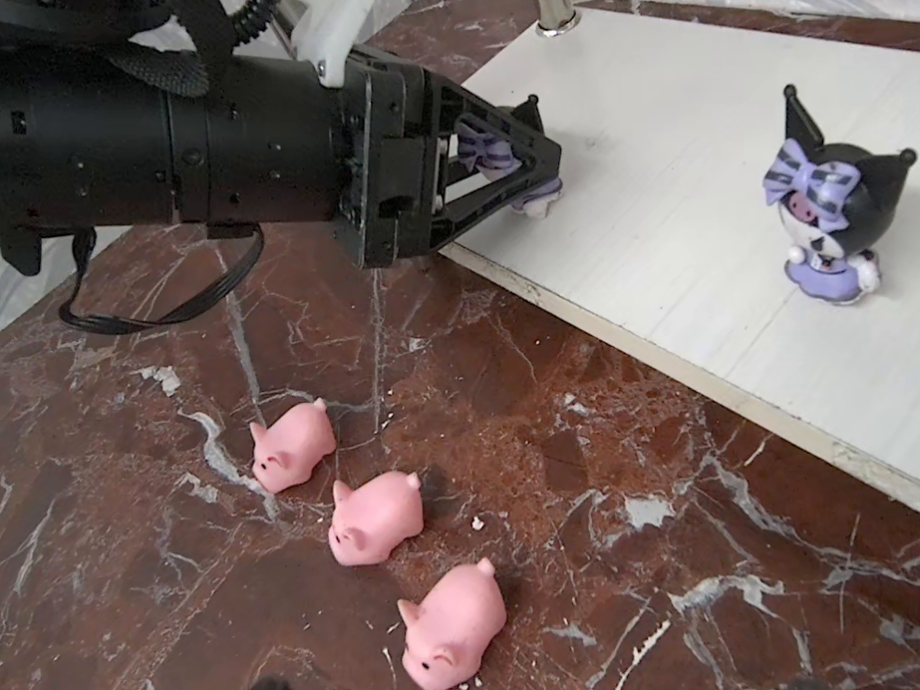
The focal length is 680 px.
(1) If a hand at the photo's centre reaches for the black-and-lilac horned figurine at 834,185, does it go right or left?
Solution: Right.
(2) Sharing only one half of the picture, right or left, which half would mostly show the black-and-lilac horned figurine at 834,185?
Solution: Right.
